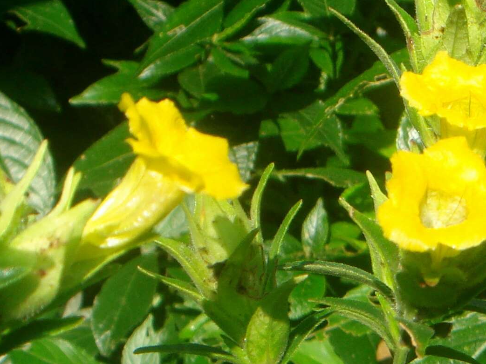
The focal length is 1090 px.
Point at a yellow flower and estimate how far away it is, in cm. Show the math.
Position in the image: (159, 173)
Opposite edges: (91, 247), (200, 131)
Size in pixels = sqrt((200 - 91)^2 + (247 - 131)^2) = 159 px
Actual size ≈ 3.9 cm
Depth = focal length * actual size / size in pixels = 1090 * 3.9 / 159 = 26.7 cm
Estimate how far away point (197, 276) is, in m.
0.315
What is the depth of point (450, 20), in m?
0.314
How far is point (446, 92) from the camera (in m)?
0.291
